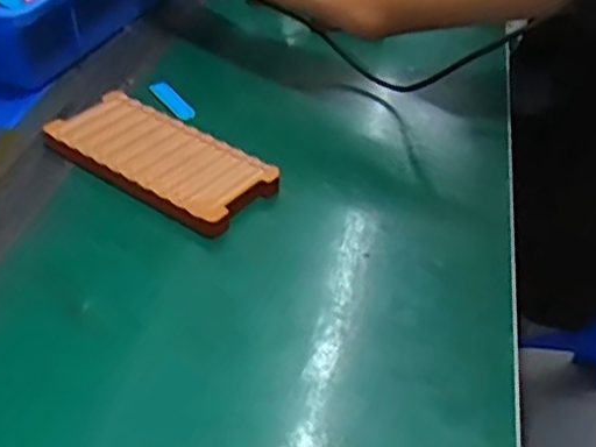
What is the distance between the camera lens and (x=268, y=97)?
0.70 m

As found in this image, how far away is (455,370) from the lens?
0.42m

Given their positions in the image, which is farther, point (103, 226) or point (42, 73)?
point (42, 73)

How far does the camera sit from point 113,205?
52.6 cm

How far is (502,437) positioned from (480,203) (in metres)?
0.21

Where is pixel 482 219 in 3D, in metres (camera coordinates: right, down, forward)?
(0.134, -0.003, 0.529)

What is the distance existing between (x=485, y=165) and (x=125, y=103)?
11.43 inches

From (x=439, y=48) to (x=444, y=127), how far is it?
8.1 centimetres

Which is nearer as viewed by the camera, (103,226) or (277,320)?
(277,320)

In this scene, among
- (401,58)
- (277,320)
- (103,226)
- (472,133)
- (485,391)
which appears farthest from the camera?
(401,58)

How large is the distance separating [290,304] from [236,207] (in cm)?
9.2

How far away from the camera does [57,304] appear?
45.0cm

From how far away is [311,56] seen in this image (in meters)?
0.72

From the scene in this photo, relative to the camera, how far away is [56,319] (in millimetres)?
443

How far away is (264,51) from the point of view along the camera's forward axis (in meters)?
0.75

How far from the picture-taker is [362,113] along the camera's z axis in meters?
0.66

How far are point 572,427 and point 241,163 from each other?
3.320 ft

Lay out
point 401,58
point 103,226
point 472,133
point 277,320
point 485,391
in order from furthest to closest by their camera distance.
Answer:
point 401,58
point 472,133
point 103,226
point 277,320
point 485,391

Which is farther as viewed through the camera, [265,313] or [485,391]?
[265,313]

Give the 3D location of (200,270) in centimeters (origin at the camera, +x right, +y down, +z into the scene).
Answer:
(-6.3, 3.1, 48.0)

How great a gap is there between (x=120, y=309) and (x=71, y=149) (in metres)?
0.16

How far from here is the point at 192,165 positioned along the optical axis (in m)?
0.54

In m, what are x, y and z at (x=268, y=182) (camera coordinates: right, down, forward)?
(-0.021, -0.029, 0.525)
